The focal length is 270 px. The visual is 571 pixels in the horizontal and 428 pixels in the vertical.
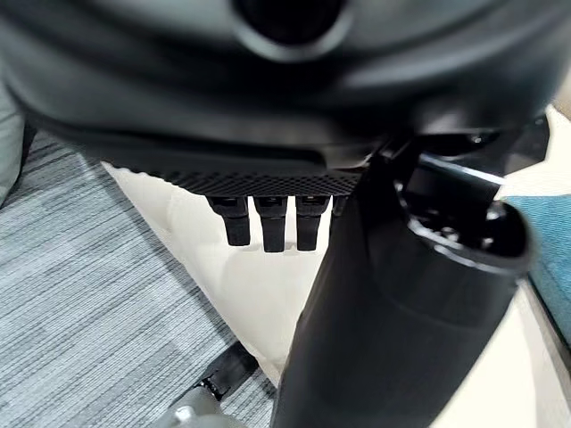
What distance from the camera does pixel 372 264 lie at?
0.203 ft

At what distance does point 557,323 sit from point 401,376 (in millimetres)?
304

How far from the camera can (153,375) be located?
557 millimetres

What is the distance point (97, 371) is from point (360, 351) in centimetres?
68.2

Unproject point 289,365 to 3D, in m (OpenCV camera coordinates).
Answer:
(-0.003, 0.054, 0.104)

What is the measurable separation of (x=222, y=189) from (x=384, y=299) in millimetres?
63

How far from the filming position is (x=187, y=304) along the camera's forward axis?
23.85 inches

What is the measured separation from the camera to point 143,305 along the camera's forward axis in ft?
1.947

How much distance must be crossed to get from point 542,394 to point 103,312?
72.0 centimetres

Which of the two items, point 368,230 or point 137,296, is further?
point 137,296

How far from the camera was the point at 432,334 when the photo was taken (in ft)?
0.193

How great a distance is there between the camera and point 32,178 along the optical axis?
2.132ft

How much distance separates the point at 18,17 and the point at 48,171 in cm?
84.4

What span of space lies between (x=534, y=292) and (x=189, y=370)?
603 mm

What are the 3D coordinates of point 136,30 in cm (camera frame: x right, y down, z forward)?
(-2.5, -3.0, 4.2)

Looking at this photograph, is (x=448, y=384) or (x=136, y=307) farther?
(x=136, y=307)

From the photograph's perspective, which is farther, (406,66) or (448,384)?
(448,384)

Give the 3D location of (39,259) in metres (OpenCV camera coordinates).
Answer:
(-0.564, 0.076, 0.587)

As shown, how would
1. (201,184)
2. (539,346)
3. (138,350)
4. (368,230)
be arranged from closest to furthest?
(368,230)
(201,184)
(539,346)
(138,350)

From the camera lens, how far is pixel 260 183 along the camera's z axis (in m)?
0.086

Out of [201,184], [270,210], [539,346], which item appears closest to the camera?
[201,184]

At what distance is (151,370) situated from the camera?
0.560 meters

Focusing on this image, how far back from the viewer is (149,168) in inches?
2.92
